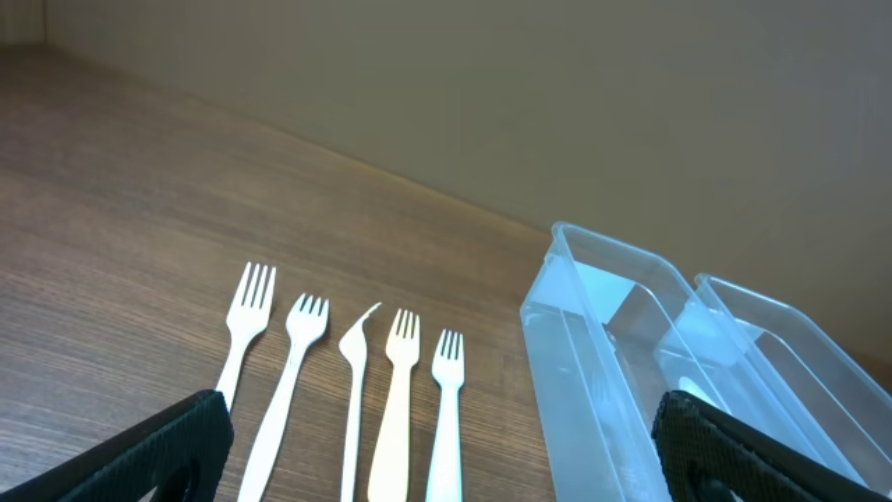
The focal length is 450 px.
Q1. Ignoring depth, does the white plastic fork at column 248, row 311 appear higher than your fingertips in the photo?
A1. yes

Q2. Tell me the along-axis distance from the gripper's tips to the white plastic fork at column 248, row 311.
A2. about 20 centimetres

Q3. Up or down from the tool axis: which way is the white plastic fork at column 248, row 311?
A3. down

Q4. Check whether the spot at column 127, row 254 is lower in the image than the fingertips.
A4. no

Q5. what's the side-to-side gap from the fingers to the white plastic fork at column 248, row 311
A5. left 14 centimetres

